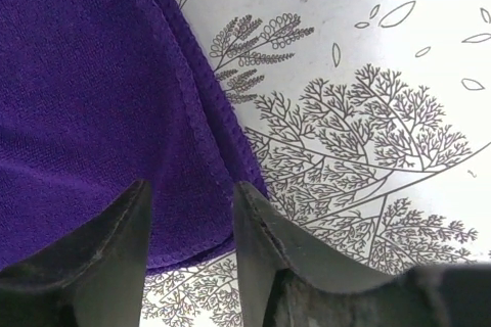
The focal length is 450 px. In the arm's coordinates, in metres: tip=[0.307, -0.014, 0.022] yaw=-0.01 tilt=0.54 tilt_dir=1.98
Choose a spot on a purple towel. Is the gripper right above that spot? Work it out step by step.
Purple towel: pixel (6, 90)
Where the gripper would land: (202, 166)
Gap right in the picture ≈ -0.079 m
Gap up in the picture ≈ 0.023 m
Picture right, in the arm's axes = (cos(yaw), sin(yaw)) = (cos(-0.01), sin(-0.01)) = (1.000, -0.010)
Picture up, in the arm's axes = (-sin(yaw), cos(yaw)) = (0.010, 1.000)
Move = gap right × picture right + gap up × picture up = -0.079 × (1.000, -0.010) + 0.023 × (0.010, 1.000) = (-0.079, 0.024) m
New position = tip + move = (0.307, -0.014) + (-0.079, 0.024) = (0.228, 0.010) m
Distance to move = √((-0.079)² + 0.024²) = 0.083 m
Lined up (within 0.02 m)? 0.083 ≥ 0.02, so no
